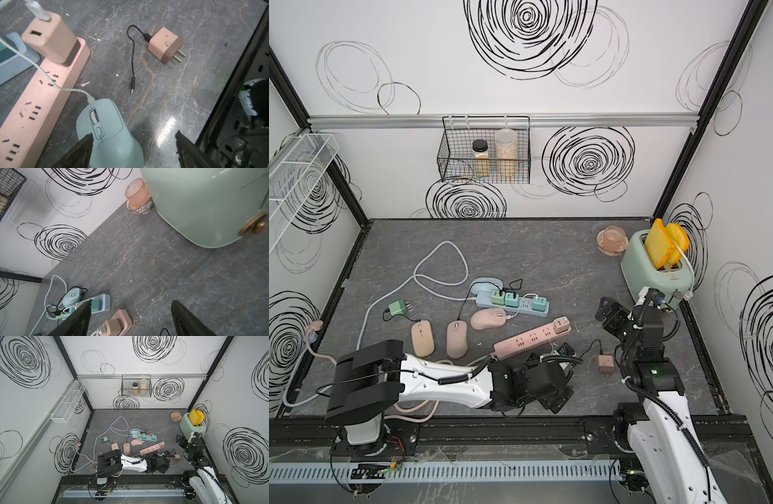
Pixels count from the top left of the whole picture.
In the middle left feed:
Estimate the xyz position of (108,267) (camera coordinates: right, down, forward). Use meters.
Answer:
(-0.093, 0.060, 0.372)

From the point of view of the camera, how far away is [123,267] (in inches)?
13.00

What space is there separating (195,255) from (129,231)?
0.799ft

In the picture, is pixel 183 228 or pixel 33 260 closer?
pixel 183 228

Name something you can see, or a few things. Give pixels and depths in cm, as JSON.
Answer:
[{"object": "toaster", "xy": [204, 204], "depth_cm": 12.6}]

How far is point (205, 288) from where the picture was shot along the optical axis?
0.189 m

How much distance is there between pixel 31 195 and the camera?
1.354ft

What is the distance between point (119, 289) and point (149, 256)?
138mm

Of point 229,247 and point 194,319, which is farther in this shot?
point 229,247

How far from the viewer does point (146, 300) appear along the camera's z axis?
0.243 metres

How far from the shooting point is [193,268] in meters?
0.213

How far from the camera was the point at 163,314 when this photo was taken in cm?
21.0

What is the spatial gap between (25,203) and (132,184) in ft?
1.640

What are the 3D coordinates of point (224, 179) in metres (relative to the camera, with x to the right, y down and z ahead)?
(0.097, -0.070, 0.098)

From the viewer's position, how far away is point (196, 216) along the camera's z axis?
0.493 feet

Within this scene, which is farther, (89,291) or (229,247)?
(89,291)

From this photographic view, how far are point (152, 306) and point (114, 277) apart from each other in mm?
157

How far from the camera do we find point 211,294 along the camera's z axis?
0.590 ft
